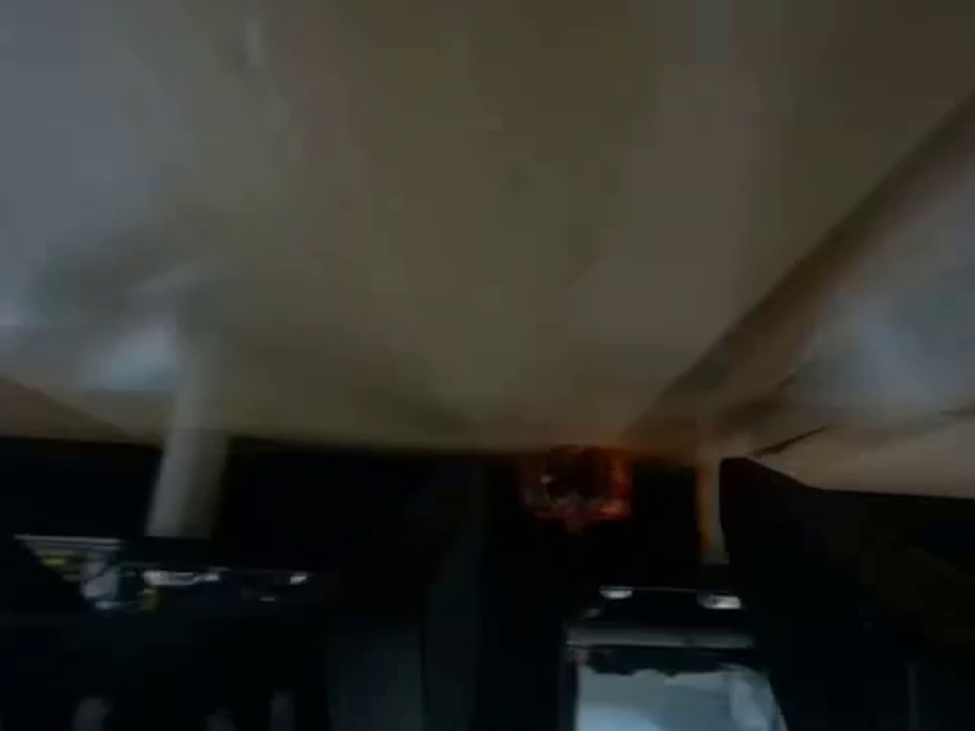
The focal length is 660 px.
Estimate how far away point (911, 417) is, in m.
0.093
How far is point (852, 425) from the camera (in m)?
0.097
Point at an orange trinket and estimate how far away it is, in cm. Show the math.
Position in the image: (577, 484)
Endpoints: (518, 489), (632, 489)
Size in pixels = 632 - 518 = 114 px
Real size ≈ 2.0 cm
Distance from the camera = focal length × real size / size in pixels = 660 × 2.0 / 114 = 11.6 cm
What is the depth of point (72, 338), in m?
0.075
